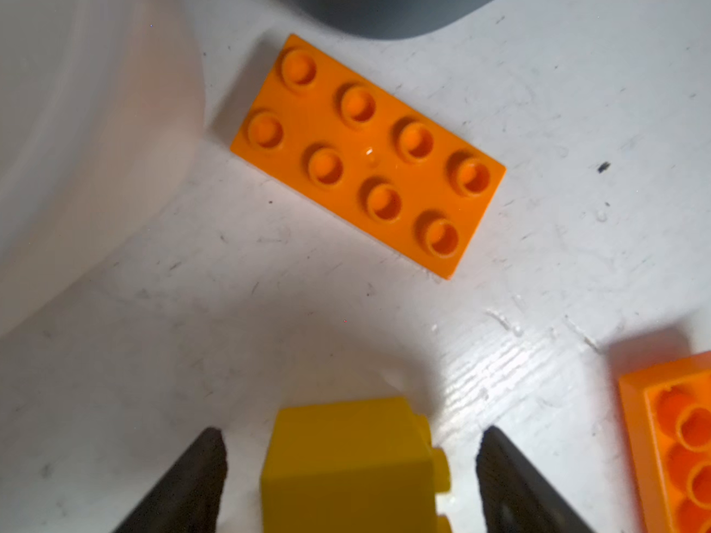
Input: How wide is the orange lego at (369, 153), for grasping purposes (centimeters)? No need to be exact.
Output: 3 centimeters
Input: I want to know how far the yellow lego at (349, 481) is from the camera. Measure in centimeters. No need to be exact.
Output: 8 centimeters
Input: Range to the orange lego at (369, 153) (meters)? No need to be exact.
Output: 0.09 meters
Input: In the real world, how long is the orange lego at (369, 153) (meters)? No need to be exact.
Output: 0.06 meters
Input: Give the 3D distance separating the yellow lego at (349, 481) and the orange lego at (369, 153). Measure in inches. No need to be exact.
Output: 3 inches
